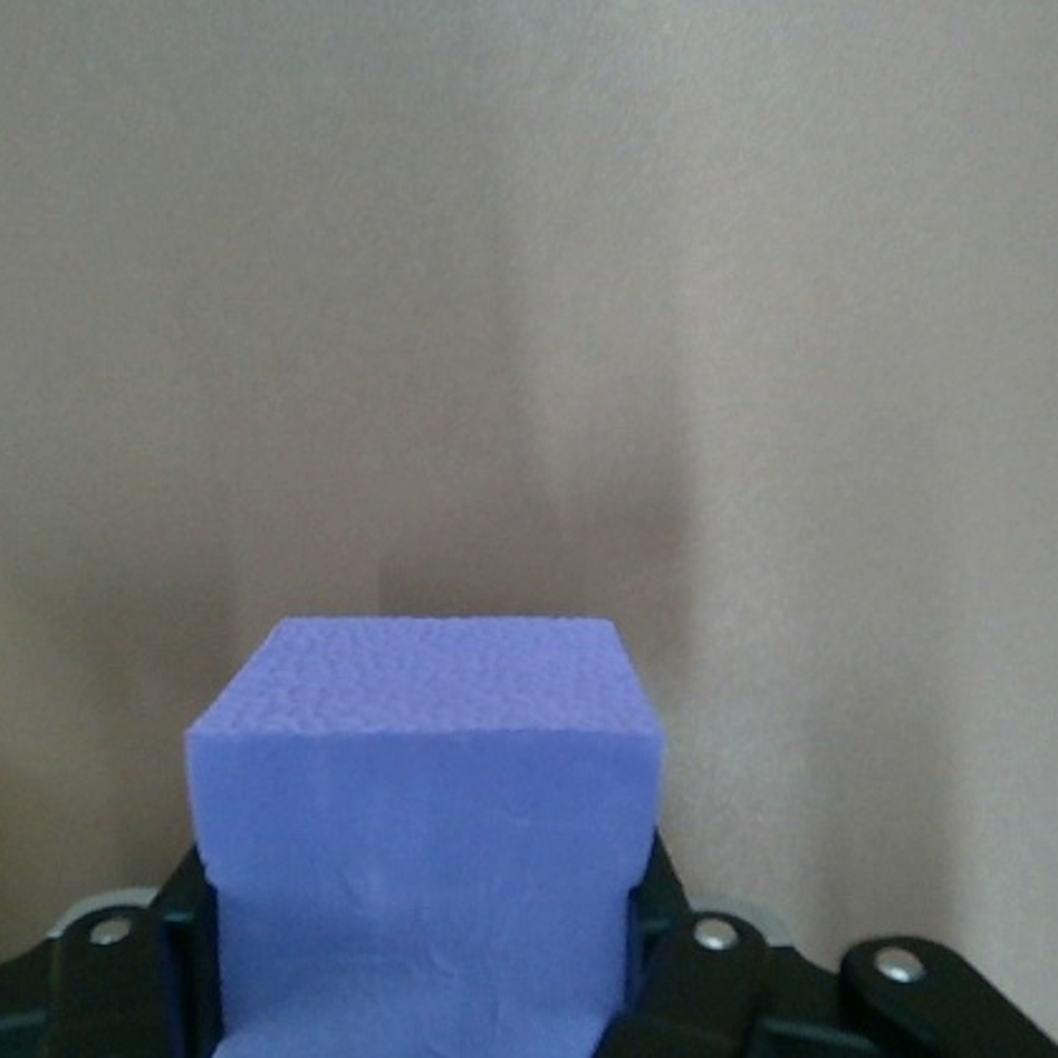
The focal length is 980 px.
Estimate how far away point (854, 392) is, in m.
0.18
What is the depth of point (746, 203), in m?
0.18
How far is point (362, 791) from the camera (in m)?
0.12
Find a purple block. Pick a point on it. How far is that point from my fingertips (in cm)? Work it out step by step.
Where the fingertips would meet: pixel (436, 878), depth ≈ 16.4 cm
Purple block: pixel (425, 794), depth ≈ 12.3 cm
Ahead = object depth - fingertip depth = 12.3 - 16.4 = -4.1 cm
Right of the fingertips ≈ 0.1 cm
Down from the fingertips ≈ -2.6 cm
Distance = √(ahead² + right² + down²) = √((-4.1)² + 0.1² + (-2.6)²) = 4.9 cm
